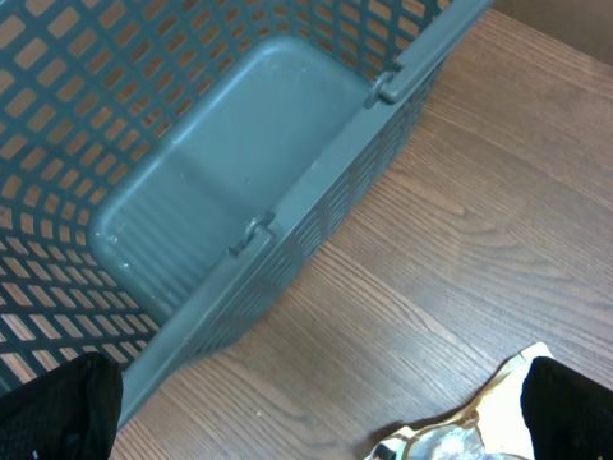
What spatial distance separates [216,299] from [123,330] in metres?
0.23

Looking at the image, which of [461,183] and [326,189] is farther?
[461,183]

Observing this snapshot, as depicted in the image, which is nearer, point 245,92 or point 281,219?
point 281,219

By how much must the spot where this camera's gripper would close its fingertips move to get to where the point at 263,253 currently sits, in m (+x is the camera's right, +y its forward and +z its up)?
(-0.021, 0.102, 0.023)

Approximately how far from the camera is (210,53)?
0.48 metres

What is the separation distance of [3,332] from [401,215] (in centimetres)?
37.9

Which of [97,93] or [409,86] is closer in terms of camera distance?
[409,86]

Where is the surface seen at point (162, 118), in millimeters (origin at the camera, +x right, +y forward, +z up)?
(-167, 484, 130)

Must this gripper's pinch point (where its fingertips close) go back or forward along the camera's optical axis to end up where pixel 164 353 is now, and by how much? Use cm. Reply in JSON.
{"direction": "forward", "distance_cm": 9.0}

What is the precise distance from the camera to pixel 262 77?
1.720 ft

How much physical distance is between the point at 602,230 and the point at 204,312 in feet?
1.48

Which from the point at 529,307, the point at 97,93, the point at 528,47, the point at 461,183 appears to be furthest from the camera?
the point at 528,47

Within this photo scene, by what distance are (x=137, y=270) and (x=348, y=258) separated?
243 mm

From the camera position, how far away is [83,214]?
18.49 inches

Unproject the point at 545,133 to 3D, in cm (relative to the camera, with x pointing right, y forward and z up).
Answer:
(28.3, 48.2, 11.4)

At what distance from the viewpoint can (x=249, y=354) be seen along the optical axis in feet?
1.50

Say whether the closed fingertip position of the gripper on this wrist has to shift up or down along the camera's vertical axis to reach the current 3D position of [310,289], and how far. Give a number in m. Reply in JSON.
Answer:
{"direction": "down", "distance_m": 0.033}

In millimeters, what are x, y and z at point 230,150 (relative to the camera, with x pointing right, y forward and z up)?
(-92, 507, 97)

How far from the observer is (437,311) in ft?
1.46

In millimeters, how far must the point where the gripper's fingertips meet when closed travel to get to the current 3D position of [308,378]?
370

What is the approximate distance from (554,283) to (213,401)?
388 mm

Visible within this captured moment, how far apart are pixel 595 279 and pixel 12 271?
0.55 m

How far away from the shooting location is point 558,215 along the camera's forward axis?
455 mm

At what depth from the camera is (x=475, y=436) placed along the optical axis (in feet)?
1.33

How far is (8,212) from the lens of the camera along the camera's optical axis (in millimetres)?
382

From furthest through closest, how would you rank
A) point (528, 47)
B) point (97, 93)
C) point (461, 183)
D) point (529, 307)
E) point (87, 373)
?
point (528, 47) > point (461, 183) > point (529, 307) > point (97, 93) > point (87, 373)

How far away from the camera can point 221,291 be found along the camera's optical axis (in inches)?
7.49
